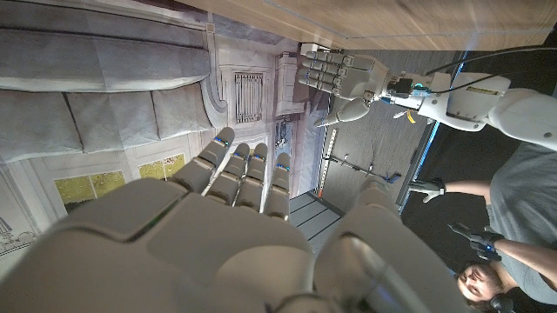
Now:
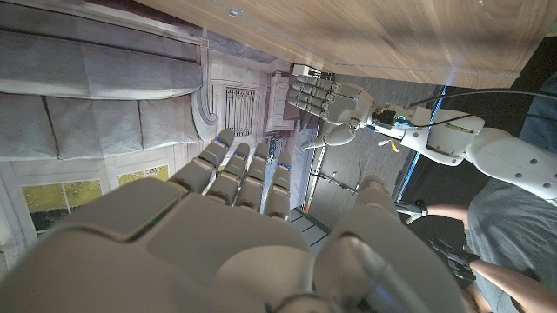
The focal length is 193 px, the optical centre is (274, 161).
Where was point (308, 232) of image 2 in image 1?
[320, 216]
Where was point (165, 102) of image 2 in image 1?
[177, 91]
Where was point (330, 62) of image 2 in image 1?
[340, 36]
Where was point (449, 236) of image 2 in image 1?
[470, 213]
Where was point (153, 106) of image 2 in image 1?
[165, 96]
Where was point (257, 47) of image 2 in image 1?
[263, 27]
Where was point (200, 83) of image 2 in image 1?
[209, 70]
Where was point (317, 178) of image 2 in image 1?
[328, 162]
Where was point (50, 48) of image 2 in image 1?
[65, 44]
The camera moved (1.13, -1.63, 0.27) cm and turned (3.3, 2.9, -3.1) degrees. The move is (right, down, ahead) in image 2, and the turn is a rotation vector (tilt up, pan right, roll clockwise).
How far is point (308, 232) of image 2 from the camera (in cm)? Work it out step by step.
Same point in image 1: (320, 216)
Lens distortion: small
Corrected for the turn = (320, 216) rotated by (-3.3, -2.9, 3.1) degrees = (307, 230)
Disparity in y = 230 − 232 = -2 px, too small to triangulate
Depth by eye ≈ 234.9 cm
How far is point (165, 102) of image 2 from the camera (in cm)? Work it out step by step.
Same point in image 1: (177, 91)
Lens distortion: small
Corrected for the turn = (177, 91) rotated by (-3.3, -2.9, 3.1) degrees = (170, 96)
Disparity in y = 96 − 102 = -6 px, too small to triangulate
Depth by eye ≈ 62.9 cm
